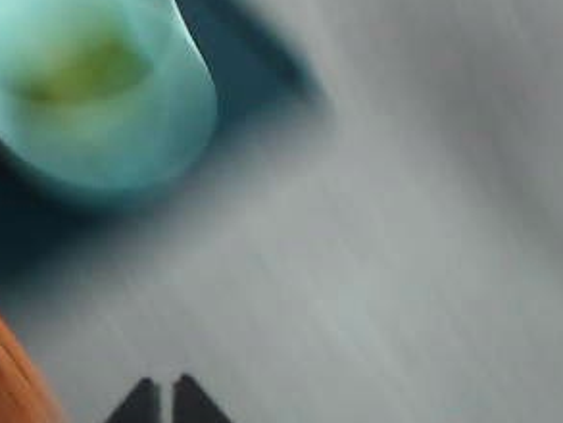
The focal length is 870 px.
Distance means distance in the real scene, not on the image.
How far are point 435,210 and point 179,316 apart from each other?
158 millimetres

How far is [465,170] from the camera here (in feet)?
1.632

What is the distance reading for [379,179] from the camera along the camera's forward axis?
0.474m

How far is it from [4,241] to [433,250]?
0.216m

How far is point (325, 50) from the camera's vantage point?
0.510 metres

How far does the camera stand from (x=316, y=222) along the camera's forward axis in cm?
44.5

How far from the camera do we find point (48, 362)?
0.363 m

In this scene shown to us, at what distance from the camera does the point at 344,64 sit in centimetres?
50.9

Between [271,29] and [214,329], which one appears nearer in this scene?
[214,329]

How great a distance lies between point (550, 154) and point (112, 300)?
27.7 centimetres

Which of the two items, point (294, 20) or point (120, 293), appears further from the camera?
point (294, 20)

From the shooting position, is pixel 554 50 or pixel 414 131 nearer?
pixel 414 131

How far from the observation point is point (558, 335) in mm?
457

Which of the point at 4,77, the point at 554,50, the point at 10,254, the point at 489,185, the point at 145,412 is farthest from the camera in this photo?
the point at 554,50

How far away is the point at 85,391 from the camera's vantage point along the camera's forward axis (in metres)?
0.362

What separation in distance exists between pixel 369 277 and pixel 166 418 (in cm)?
13.1

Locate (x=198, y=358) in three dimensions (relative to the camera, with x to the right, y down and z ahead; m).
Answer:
(-0.037, 0.065, 0.387)

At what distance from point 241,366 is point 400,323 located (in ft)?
0.279

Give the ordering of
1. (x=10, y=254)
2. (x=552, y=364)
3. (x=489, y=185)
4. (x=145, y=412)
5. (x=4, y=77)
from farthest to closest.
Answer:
(x=489, y=185)
(x=552, y=364)
(x=4, y=77)
(x=10, y=254)
(x=145, y=412)

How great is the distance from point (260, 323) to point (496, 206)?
0.528 feet

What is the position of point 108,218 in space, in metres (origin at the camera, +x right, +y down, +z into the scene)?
(-0.081, 0.003, 0.404)

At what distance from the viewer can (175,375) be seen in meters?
0.379

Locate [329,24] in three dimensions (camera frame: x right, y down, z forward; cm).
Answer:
(2.8, -11.1, 52.2)
